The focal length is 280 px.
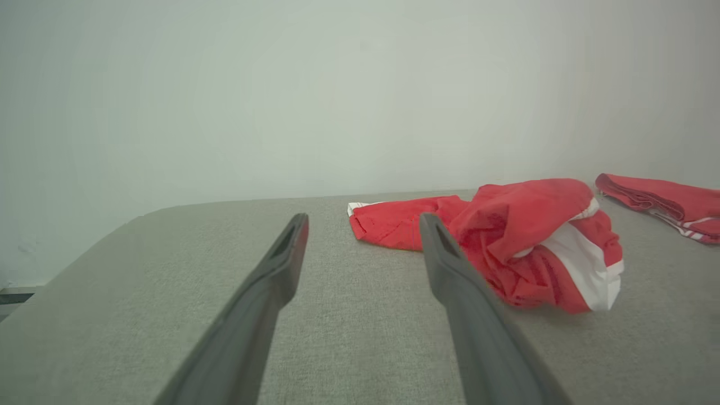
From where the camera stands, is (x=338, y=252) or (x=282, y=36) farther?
(x=282, y=36)

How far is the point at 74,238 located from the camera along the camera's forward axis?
0.63m

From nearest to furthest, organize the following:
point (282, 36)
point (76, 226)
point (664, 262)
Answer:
point (664, 262)
point (282, 36)
point (76, 226)

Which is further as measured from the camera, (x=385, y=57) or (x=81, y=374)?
(x=385, y=57)

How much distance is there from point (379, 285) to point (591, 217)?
18.6 centimetres

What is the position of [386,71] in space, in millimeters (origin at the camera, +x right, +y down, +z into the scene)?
(53, -291, 550)

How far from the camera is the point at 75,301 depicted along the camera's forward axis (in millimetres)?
268

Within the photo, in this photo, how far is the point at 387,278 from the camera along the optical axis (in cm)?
28.0

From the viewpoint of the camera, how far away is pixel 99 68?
1.624ft

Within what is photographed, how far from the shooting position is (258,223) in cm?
38.9

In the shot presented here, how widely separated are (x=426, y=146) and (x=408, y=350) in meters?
0.50

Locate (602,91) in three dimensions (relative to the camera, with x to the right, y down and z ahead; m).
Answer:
(0.561, -0.284, 0.606)

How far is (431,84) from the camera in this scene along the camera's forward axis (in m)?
0.57

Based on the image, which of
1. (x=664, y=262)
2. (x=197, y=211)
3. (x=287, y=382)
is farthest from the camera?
(x=197, y=211)

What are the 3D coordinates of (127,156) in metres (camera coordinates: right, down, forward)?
(-0.497, -0.123, 0.565)

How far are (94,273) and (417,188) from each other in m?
0.59

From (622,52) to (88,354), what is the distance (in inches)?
39.64

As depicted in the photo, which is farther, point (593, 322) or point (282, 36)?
point (282, 36)

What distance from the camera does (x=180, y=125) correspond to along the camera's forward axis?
21.74 inches

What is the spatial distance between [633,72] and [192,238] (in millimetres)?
958

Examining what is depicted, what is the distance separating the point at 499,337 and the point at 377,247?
0.26 meters

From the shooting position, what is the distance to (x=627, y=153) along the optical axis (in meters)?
0.68

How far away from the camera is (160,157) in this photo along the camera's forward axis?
0.57m
